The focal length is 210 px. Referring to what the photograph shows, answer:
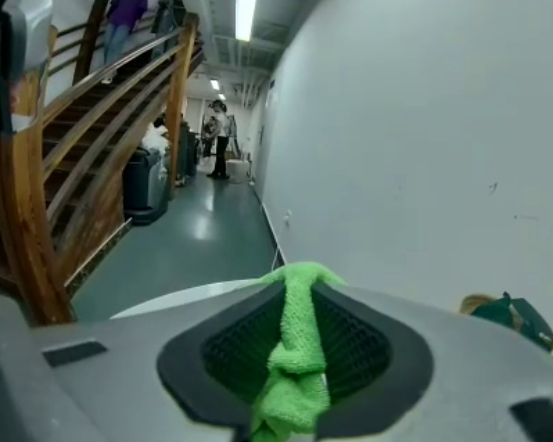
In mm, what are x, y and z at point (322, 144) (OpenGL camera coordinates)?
(239, 398, -1026)

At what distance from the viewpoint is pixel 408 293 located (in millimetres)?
466

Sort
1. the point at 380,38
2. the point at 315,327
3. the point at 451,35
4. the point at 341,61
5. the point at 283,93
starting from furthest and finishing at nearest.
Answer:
the point at 283,93 → the point at 341,61 → the point at 380,38 → the point at 451,35 → the point at 315,327

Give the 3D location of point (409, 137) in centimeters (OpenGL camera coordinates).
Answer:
(35.5, 21.2, -45.8)

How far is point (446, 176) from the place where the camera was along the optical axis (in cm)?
35.9

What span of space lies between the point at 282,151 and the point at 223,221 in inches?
40.12

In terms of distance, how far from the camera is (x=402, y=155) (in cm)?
48.8

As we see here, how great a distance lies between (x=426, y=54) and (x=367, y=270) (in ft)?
2.171

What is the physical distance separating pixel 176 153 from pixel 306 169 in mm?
1883

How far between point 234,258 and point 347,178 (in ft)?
4.008

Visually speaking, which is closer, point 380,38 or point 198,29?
point 380,38

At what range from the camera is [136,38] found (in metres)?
2.282

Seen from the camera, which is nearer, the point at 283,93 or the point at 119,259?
the point at 119,259

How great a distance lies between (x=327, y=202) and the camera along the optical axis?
94.4 centimetres

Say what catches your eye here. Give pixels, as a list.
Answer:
- cloth (291, 365)

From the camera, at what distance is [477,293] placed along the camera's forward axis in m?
0.290

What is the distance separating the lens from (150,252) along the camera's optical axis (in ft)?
5.095

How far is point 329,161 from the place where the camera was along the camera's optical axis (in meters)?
0.949
